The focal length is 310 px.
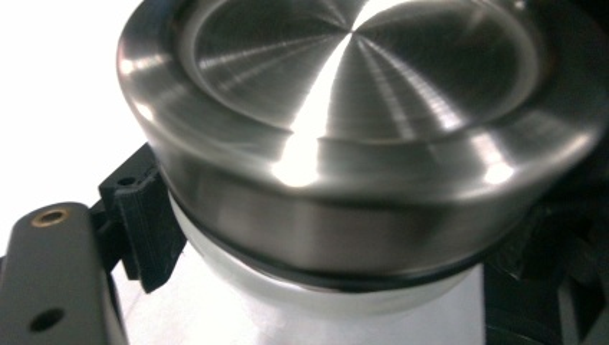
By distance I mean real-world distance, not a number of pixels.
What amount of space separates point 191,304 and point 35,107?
0.218 m

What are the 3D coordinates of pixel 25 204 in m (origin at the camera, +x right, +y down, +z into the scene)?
(-0.190, 0.022, 0.210)

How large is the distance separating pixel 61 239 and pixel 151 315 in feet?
0.454

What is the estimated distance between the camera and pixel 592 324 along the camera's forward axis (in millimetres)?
60

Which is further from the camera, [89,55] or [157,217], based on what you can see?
[89,55]

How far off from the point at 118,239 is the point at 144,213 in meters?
0.011

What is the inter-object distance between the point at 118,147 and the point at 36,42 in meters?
0.172

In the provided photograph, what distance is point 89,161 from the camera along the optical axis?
0.231 meters

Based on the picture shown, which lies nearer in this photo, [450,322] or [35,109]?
[450,322]

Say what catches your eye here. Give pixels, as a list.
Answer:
- lid (359, 92)

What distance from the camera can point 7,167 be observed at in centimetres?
22.5

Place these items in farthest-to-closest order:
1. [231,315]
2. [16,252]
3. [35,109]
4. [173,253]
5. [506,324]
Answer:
[35,109] → [506,324] → [231,315] → [173,253] → [16,252]

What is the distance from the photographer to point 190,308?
182mm

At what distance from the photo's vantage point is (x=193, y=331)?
17.5cm

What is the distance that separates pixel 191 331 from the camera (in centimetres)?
17.5

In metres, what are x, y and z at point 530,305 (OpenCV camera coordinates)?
(0.149, 0.087, 0.204)

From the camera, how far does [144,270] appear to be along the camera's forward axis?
8.1cm

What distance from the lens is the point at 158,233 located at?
0.079 metres
